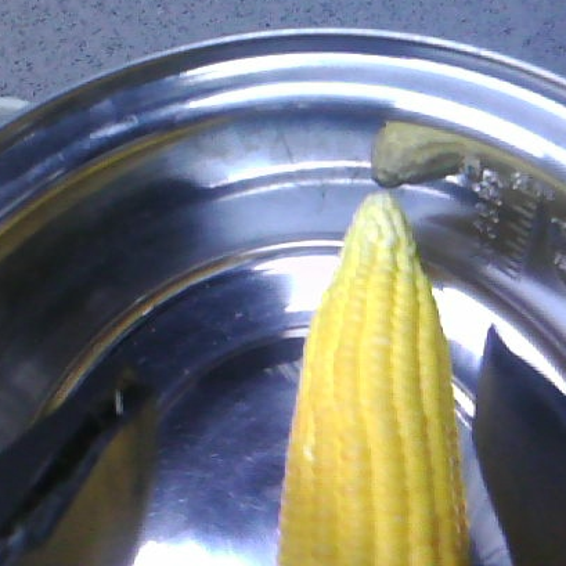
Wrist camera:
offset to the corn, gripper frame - 0.009m to the right / 0.007m down / 0.012m back
